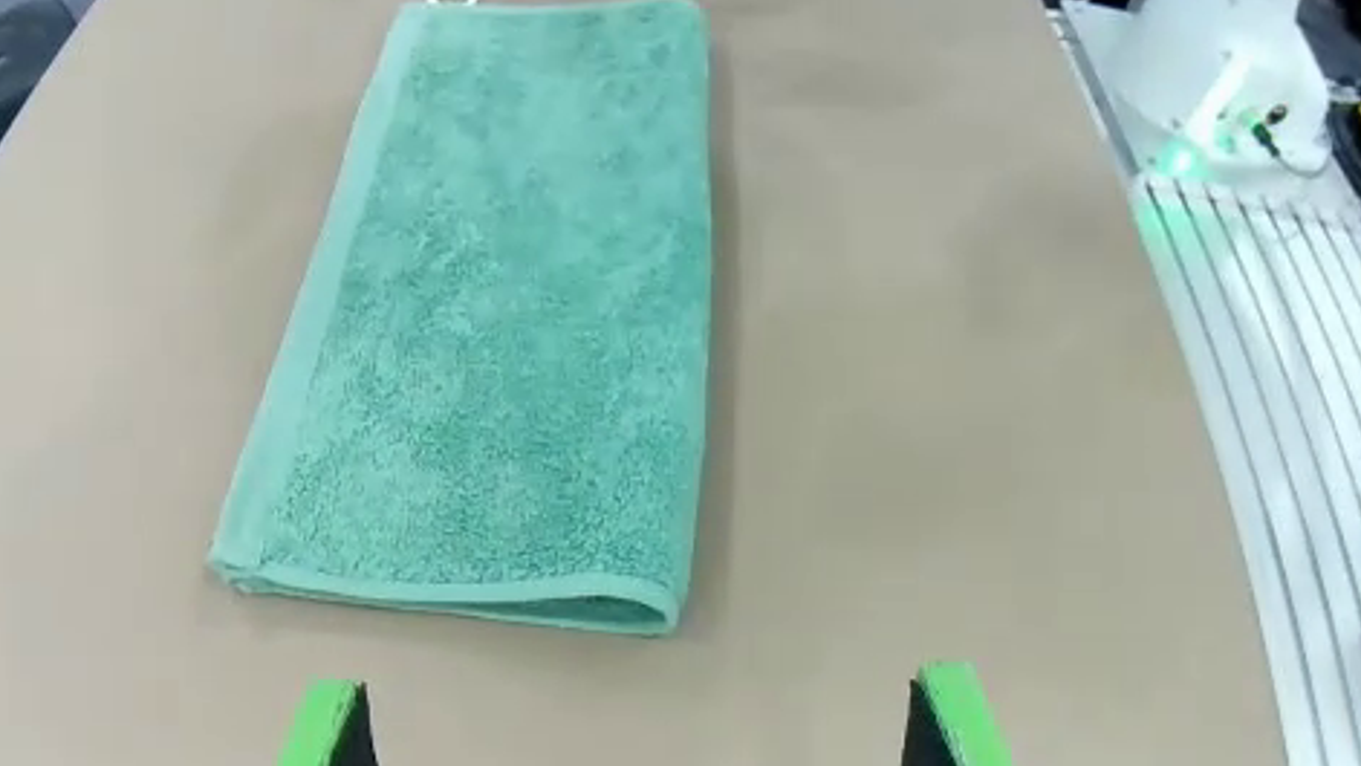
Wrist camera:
Looking at the picture, what's the actual width of the green towel at pixel [478, 443] in millimetres? Reply in plain English.

Approximately 170 millimeters.

